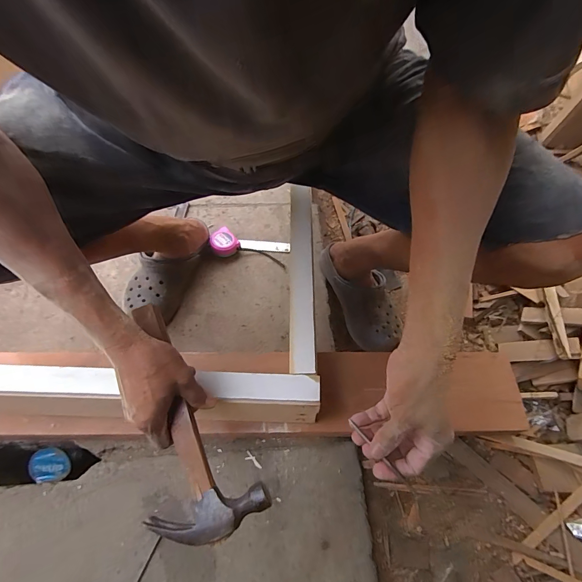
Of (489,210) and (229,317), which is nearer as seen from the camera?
(489,210)

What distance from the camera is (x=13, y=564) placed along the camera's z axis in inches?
20.61

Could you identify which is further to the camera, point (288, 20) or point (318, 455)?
point (318, 455)

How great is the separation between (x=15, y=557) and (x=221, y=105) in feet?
2.396

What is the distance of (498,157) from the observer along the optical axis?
328 millimetres

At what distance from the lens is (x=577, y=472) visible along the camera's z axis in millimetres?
564

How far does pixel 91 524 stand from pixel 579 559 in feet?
2.598

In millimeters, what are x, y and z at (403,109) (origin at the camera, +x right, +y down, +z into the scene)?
(138, -218, 437)

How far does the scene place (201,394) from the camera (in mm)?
413

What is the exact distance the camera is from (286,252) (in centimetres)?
84.2

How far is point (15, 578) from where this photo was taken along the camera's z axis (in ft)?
1.687

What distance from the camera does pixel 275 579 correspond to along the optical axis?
51.4 cm

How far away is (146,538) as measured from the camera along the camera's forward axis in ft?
1.761

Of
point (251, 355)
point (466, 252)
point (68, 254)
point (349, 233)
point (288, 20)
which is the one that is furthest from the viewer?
point (349, 233)

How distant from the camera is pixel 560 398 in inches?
25.50

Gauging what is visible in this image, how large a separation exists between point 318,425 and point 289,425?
0.049 meters

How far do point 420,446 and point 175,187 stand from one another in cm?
42.1

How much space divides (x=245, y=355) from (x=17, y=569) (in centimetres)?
49.0

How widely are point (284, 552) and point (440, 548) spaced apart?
26.7 centimetres

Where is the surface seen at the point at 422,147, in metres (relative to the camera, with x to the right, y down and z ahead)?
(0.131, -0.140, 0.352)

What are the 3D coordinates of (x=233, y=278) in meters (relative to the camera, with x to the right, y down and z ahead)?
(-0.131, -0.025, 0.808)

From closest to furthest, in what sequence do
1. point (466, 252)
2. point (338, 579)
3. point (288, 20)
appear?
point (288, 20), point (466, 252), point (338, 579)

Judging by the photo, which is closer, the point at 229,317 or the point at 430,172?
the point at 430,172
